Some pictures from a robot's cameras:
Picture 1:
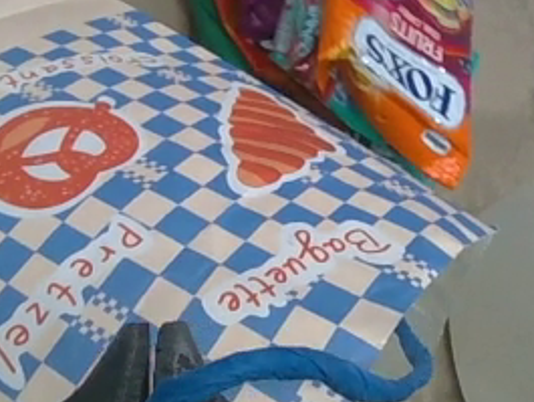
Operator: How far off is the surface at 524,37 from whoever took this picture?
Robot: 81.3 cm
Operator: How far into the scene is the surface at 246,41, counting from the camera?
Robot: 51.8 cm
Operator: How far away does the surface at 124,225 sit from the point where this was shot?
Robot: 19.9 cm
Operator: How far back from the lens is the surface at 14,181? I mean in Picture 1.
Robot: 20.9 cm
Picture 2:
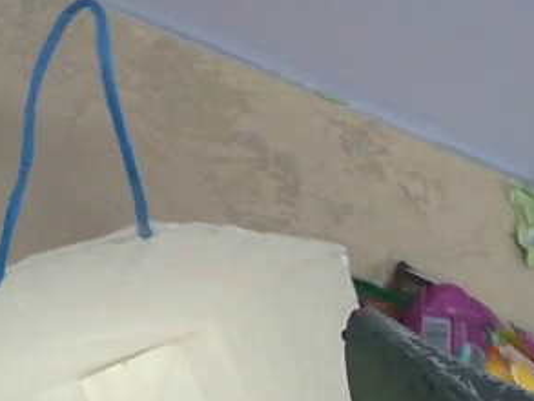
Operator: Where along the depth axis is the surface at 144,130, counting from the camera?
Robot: 63.2 cm
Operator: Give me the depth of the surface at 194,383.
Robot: 57.2 cm
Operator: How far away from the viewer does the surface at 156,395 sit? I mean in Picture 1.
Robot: 10.4 cm
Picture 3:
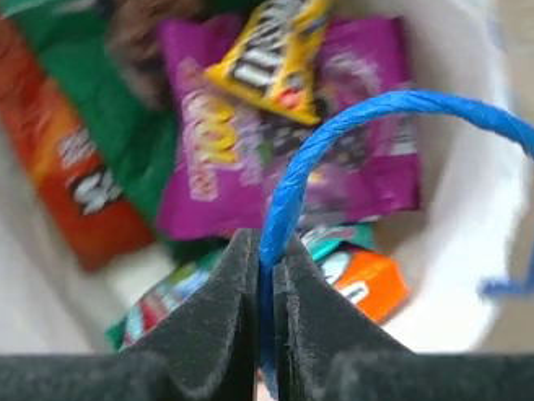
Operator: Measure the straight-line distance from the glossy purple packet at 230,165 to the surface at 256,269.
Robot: 25.3 cm
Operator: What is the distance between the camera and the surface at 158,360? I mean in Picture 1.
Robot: 12.1 cm
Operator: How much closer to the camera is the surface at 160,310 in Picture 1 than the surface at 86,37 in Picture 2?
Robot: 45.7 cm
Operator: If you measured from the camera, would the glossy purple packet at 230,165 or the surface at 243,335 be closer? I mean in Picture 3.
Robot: the surface at 243,335
